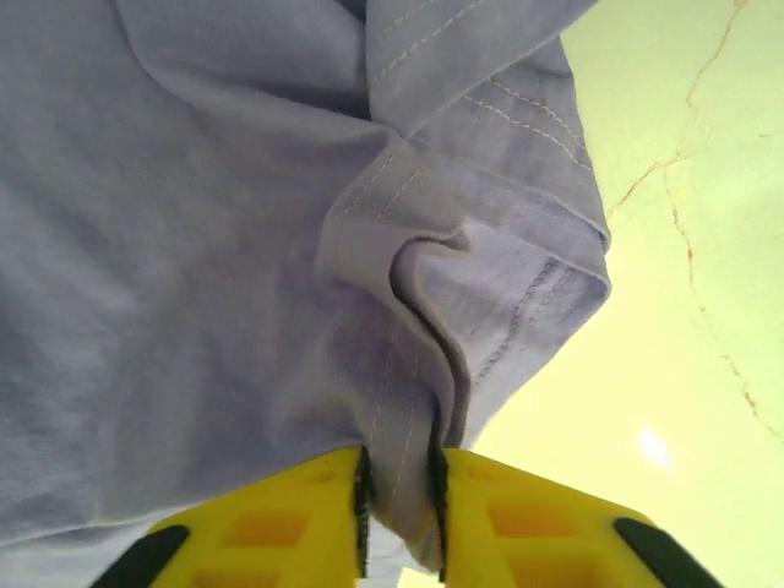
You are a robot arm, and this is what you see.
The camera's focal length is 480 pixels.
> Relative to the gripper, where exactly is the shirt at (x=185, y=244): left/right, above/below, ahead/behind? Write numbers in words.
left by two inches, up by one inch, forward by two inches
